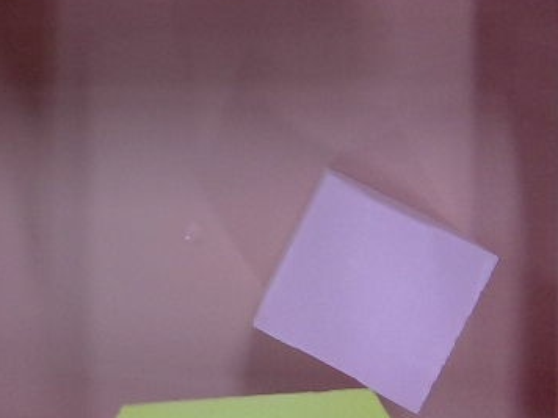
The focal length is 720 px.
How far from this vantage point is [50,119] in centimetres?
32.3

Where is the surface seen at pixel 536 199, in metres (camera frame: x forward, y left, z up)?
(0.309, -0.104, 0.004)

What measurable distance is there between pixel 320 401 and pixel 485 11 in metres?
0.213

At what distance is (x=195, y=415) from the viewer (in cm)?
14.0

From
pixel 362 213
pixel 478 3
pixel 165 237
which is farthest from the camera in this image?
pixel 165 237

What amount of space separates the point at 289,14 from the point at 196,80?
0.162ft

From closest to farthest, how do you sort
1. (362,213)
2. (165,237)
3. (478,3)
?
1. (362,213)
2. (478,3)
3. (165,237)

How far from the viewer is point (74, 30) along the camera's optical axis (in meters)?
0.319

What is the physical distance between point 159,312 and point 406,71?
0.151 metres

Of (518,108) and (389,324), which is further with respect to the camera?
(518,108)

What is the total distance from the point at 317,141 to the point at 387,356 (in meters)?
0.098

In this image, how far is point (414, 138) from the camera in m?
0.310

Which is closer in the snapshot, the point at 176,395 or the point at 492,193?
the point at 492,193

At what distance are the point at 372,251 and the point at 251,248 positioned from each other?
78 millimetres

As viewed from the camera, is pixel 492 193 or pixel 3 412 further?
pixel 3 412

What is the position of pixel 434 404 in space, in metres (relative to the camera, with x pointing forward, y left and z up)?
(0.320, -0.064, -0.082)

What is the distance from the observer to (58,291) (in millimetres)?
330

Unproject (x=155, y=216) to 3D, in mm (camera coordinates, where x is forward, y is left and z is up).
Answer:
(323, 55, -4)

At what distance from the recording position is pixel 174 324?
12.88 inches

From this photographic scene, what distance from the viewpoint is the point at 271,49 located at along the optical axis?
1.024ft

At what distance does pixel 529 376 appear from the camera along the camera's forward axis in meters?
0.316

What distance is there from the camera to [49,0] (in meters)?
0.319

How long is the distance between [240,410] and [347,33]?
206mm
